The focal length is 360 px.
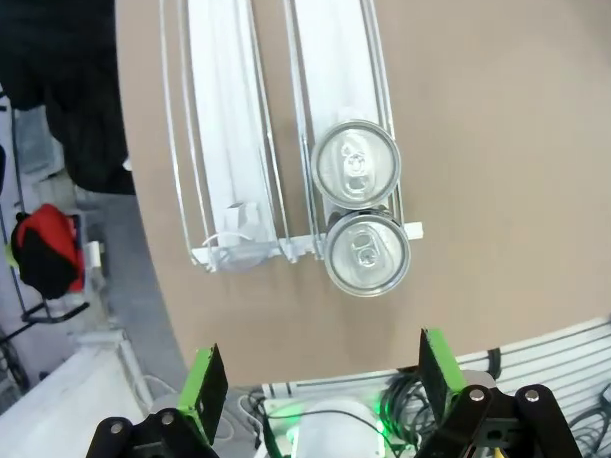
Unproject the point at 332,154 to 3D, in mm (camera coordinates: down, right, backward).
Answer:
(-46, 16, -217)

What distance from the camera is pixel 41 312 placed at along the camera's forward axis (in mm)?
1497

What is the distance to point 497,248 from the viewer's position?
36.0 centimetres

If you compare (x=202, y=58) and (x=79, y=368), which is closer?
(x=202, y=58)

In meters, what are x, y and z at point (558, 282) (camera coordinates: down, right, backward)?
(0.061, 0.305, -0.359)

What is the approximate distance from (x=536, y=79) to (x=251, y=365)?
18.52 inches

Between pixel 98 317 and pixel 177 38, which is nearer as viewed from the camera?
pixel 177 38

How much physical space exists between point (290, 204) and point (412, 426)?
440 mm

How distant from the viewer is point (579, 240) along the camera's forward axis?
34.7 centimetres

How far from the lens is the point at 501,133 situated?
0.336 meters

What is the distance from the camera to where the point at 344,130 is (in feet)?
0.703

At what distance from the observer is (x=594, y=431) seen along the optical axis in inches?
21.35

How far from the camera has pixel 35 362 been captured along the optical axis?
1624 mm

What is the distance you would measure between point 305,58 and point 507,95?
21.6cm

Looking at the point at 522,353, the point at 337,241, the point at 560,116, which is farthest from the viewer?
the point at 522,353

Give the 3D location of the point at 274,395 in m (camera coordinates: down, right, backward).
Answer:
(0.287, -0.055, -0.578)

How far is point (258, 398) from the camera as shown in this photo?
597 mm

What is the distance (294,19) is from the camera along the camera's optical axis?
0.332m

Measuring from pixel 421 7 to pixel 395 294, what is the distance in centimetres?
31.2

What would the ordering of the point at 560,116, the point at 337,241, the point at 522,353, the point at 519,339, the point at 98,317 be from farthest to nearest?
1. the point at 98,317
2. the point at 522,353
3. the point at 519,339
4. the point at 560,116
5. the point at 337,241

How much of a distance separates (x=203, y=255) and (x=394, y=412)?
0.404m

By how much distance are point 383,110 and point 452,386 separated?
297 mm

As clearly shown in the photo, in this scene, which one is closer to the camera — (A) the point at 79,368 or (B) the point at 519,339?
(B) the point at 519,339
